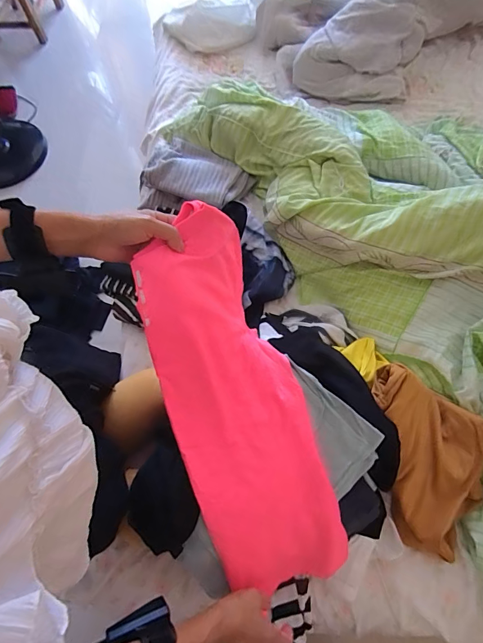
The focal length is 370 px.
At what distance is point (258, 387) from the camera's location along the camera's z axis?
1.752ft

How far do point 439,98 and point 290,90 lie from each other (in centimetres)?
43.5

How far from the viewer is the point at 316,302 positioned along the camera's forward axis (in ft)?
2.71

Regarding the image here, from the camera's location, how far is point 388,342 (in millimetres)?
738

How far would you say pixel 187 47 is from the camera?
1.18 metres

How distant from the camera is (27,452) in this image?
279 millimetres

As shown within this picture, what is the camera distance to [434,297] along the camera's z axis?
0.74 meters

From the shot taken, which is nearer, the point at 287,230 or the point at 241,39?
the point at 287,230

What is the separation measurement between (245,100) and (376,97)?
416 mm

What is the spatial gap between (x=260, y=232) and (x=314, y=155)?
21.1 centimetres

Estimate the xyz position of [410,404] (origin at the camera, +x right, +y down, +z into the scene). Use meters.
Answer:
(0.274, 0.135, 0.599)

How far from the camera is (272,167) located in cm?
91.0

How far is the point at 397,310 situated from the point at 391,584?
484mm

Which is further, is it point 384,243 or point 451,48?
point 451,48

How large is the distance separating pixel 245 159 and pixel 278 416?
2.220ft

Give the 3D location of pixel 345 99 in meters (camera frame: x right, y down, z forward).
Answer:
(0.301, -0.644, 1.074)

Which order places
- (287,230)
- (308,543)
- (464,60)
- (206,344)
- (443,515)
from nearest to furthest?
1. (206,344)
2. (308,543)
3. (443,515)
4. (287,230)
5. (464,60)

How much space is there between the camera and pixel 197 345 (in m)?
0.47

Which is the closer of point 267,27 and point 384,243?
point 384,243

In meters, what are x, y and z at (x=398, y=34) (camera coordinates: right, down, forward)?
(0.432, -0.794, 1.021)

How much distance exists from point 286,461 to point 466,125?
38.99 inches

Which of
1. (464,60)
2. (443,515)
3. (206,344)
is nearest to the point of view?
(206,344)

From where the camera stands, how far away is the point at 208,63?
45.93 inches
